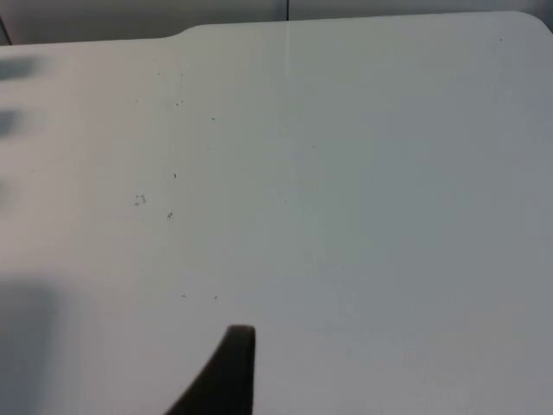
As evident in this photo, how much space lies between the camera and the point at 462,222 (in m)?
0.494

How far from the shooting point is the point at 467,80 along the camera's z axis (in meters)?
0.645

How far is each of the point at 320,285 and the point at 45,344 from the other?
8.83 inches

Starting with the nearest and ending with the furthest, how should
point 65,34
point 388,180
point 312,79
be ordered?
point 388,180
point 312,79
point 65,34

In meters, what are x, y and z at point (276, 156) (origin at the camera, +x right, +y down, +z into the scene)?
(0.001, -0.071, 0.558)

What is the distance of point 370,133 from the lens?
58.2 centimetres

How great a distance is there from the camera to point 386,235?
19.05 inches

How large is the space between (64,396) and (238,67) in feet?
1.443

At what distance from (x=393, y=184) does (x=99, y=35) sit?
1.663ft

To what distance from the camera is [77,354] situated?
0.410 m

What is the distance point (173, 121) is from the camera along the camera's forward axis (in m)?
0.598

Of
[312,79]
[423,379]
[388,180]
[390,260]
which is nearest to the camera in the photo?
[423,379]

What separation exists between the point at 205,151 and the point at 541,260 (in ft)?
1.118

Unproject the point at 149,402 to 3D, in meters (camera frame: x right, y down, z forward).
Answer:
(-0.091, 0.130, 0.384)

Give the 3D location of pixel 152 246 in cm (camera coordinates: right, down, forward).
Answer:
(-11.2, 2.2, 47.9)

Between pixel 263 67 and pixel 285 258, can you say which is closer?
pixel 285 258

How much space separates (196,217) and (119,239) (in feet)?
0.238

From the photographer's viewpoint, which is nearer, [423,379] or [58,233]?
[423,379]

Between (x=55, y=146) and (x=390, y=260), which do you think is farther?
(x=55, y=146)

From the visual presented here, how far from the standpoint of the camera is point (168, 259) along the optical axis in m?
0.469

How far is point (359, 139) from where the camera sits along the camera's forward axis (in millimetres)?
575

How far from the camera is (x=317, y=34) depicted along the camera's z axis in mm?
719

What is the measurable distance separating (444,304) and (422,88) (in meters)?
0.307
